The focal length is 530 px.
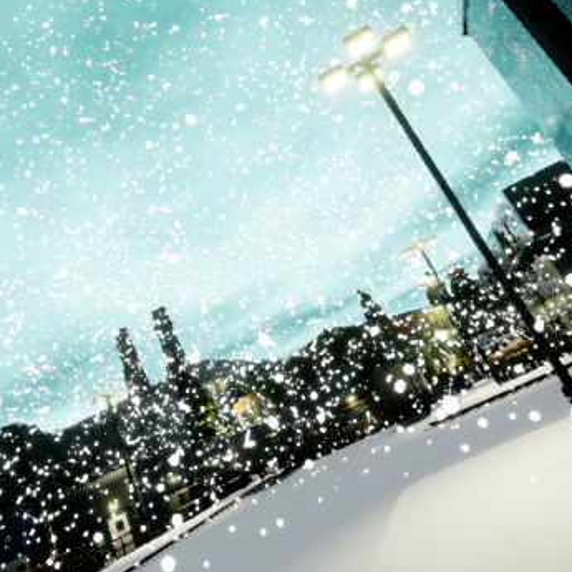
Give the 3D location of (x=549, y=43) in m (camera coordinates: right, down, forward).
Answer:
(1.70, -1.59, 3.36)

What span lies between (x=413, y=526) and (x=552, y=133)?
9.50m

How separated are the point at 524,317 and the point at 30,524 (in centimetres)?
3909

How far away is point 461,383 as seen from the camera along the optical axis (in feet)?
145

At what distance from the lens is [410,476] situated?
1919cm

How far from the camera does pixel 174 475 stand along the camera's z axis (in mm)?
43448

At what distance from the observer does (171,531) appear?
125 ft

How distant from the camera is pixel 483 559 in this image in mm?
8212

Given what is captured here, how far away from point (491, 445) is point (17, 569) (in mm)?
33211

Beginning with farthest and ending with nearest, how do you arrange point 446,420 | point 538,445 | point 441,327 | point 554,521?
point 441,327 → point 446,420 → point 538,445 → point 554,521

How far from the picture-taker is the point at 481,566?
7997 millimetres

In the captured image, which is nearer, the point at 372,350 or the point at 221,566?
the point at 221,566

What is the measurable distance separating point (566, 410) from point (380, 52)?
505 inches

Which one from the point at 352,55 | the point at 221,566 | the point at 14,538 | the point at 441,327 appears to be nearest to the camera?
the point at 352,55

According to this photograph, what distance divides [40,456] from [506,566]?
4161cm

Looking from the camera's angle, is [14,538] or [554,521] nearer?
[554,521]

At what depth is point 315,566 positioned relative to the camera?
13233 millimetres

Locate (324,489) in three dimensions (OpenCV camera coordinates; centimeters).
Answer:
(159, 893, 2594)

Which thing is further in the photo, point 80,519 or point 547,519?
point 80,519

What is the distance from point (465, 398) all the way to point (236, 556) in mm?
22061

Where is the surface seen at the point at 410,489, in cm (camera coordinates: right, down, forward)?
(319, 517, 1520)

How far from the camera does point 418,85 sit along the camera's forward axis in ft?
16.6

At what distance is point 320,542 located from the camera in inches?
605
